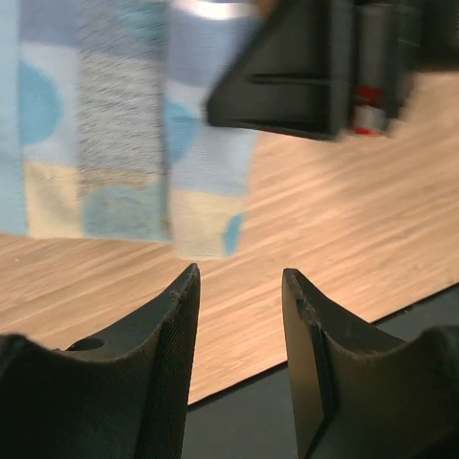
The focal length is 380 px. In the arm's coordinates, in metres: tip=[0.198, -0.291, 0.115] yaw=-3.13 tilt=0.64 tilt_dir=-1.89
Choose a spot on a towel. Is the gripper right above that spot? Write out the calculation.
Towel: pixel (103, 150)
Spot straight below the gripper: (215, 231)
Error right in the image ≈ -0.058 m
Error up in the image ≈ 0.044 m
Image right, in the arm's axes = (cos(yaw), sin(yaw)) = (cos(-3.13), sin(-3.13)) = (-1.000, -0.012)
Image up, in the arm's axes = (-sin(yaw), cos(yaw)) = (0.012, -1.000)
Move = error right × image right + error up × image up = -0.058 × (-1.000, -0.012) + 0.044 × (0.012, -1.000) = (0.059, -0.043) m
New position = tip + move = (0.198, -0.291) + (0.059, -0.043) = (0.257, -0.334) m
Distance to move = √(0.059² + (-0.043)²) = 0.073 m
Lined up (within 0.02 m)? 0.073 ≥ 0.02, so no
